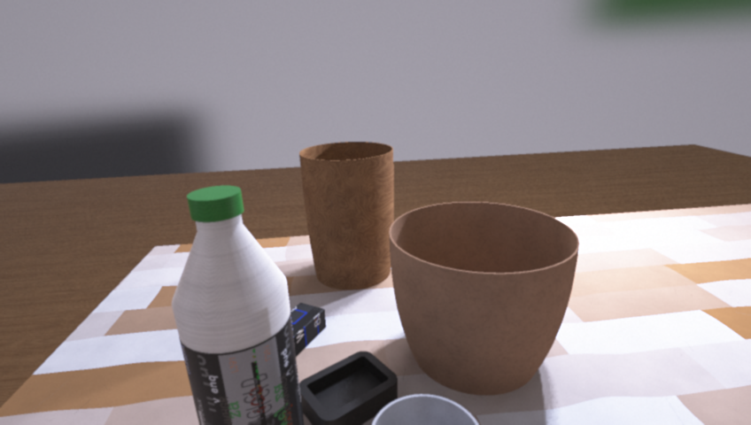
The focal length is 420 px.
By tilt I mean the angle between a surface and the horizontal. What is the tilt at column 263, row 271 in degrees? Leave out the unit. 63
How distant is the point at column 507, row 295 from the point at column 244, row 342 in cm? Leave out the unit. 18.9
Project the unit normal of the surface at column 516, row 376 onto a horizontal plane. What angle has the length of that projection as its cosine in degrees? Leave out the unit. 17
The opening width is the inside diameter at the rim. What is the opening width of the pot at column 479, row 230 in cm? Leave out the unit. 16.5
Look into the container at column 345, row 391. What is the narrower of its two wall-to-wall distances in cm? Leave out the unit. 4.0
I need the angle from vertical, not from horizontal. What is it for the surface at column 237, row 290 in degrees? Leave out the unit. 27
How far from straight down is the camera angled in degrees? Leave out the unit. 70
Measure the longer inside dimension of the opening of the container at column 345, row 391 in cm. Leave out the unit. 6.2
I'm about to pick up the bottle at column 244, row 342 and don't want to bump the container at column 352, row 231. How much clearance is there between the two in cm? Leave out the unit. 21.4
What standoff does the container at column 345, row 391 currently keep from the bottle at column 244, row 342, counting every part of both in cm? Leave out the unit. 1.2
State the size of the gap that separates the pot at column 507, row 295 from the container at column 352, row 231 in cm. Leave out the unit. 8.1
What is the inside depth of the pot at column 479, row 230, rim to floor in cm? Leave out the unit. 13.1
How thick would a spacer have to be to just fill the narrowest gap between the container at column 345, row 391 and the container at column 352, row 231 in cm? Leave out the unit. 15.0
